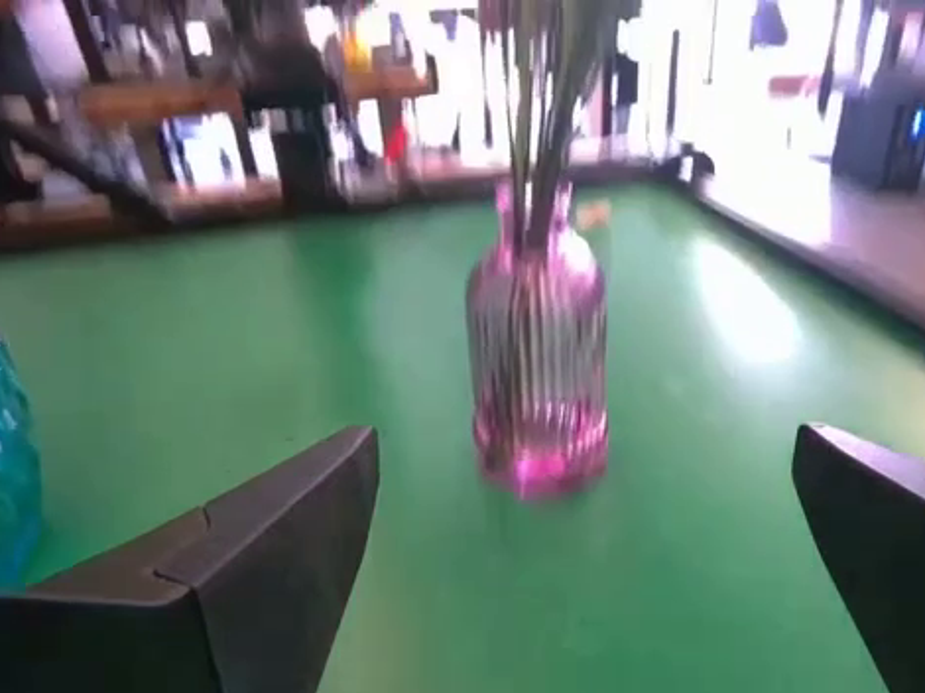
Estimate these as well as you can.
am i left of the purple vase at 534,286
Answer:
no
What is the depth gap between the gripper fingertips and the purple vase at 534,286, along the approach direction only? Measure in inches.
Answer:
6.2 in
